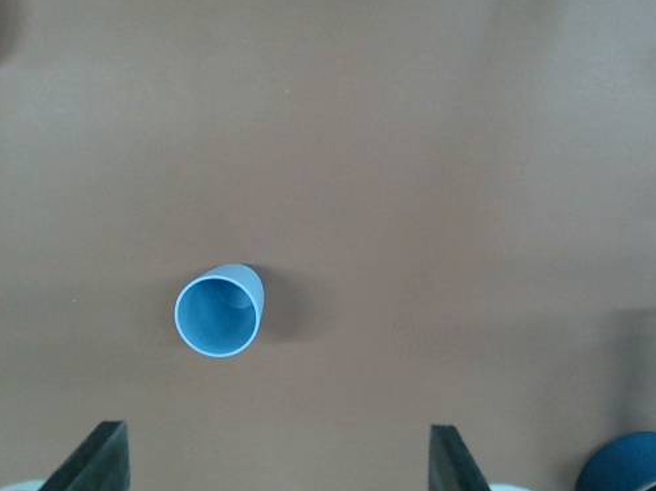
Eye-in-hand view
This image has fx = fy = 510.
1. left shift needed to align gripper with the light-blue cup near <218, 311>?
Yes
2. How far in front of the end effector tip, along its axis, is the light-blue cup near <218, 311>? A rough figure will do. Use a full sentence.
Along the gripper's pointing direction, the light-blue cup near <218, 311> lies ahead of the fingertips by 0.38m.
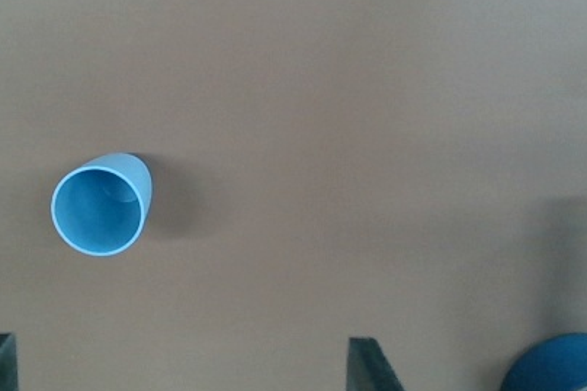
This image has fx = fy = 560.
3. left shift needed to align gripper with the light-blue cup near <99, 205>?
Yes
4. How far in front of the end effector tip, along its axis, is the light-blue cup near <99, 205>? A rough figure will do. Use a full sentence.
Along the gripper's pointing direction, the light-blue cup near <99, 205> lies ahead of the fingertips by 0.37m.
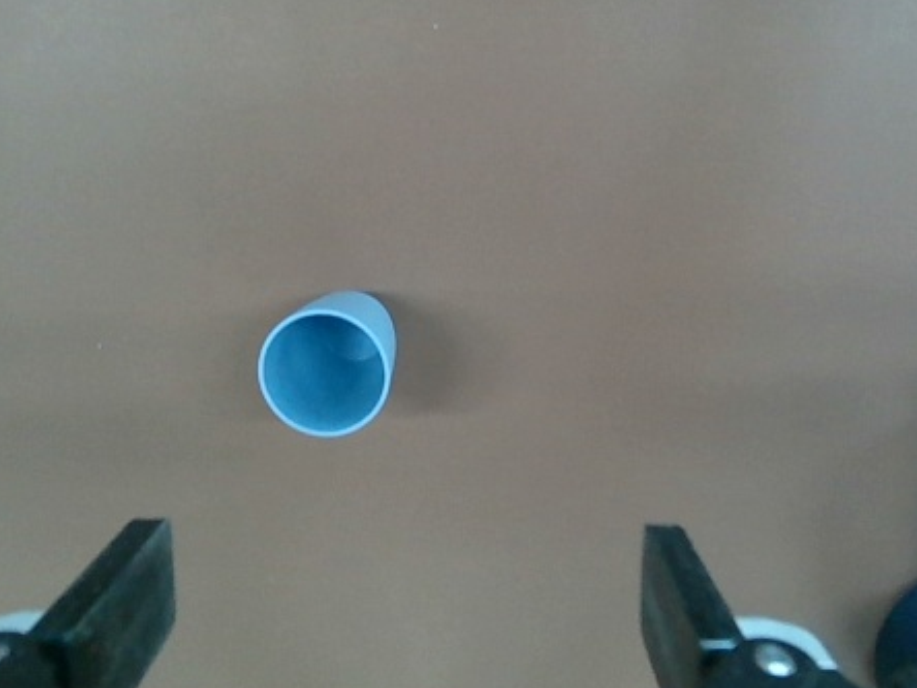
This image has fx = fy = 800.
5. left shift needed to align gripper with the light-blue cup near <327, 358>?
Yes
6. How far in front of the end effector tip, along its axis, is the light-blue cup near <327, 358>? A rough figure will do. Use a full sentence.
Along the gripper's pointing direction, the light-blue cup near <327, 358> lies ahead of the fingertips by 0.38m.
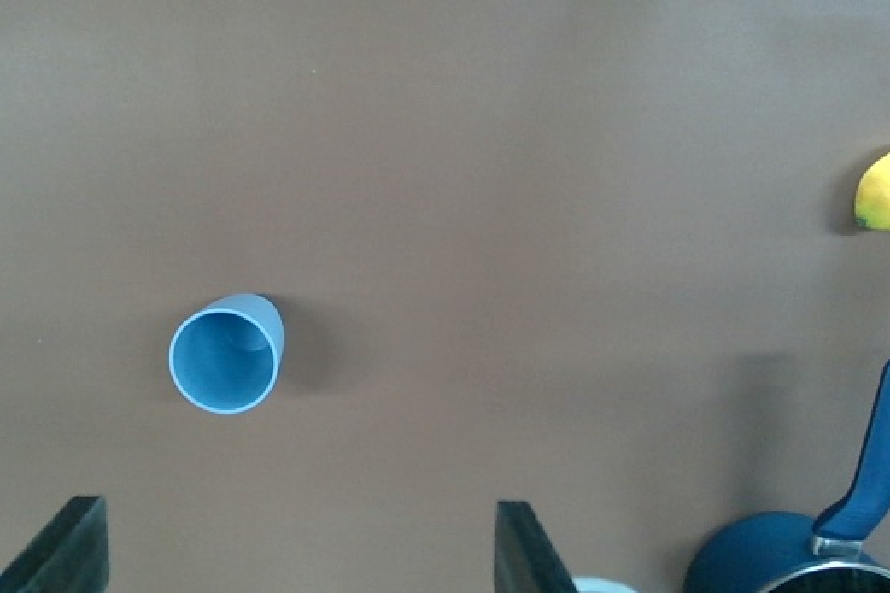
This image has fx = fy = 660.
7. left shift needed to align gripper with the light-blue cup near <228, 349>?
Yes
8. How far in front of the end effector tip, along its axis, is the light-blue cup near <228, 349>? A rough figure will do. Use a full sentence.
Along the gripper's pointing direction, the light-blue cup near <228, 349> lies ahead of the fingertips by 0.39m.
